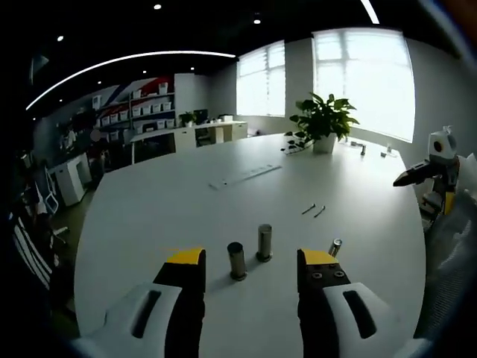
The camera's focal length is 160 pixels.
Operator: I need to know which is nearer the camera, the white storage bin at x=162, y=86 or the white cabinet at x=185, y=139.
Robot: white cabinet
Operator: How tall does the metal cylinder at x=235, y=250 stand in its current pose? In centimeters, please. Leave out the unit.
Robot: 6.4
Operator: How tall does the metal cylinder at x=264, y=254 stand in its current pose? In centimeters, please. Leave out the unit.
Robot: 6.4
